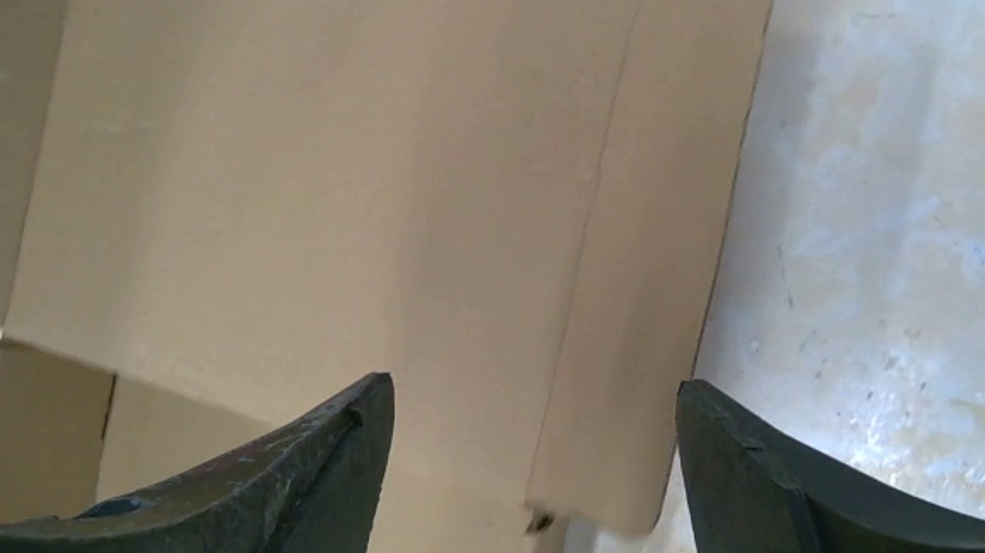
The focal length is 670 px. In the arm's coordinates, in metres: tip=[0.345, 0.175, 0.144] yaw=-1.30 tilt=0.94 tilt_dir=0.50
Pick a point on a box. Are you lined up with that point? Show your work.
Box: pixel (405, 133)
Going straight down, the gripper lands at: (585, 377)
Gap right in the picture: about -0.069 m
Gap up in the picture: about 0.085 m
Picture right, in the arm's axes = (cos(yaw), sin(yaw)) = (cos(-1.30), sin(-1.30)) = (0.267, -0.964)
Picture up, in the arm's axes = (-sin(yaw), cos(yaw)) = (0.964, 0.267)
Move = gap right * picture right + gap up * picture up = -0.069 * (0.267, -0.964) + 0.085 * (0.964, 0.267) = (0.064, 0.089) m
Target = tip + move = (0.345, 0.175) + (0.064, 0.089) = (0.409, 0.264) m
Length of the move = sqrt(0.064^2 + 0.089^2) = 0.110 m
Lined up (within 0.02 m)? 0.110 >= 0.02, so no
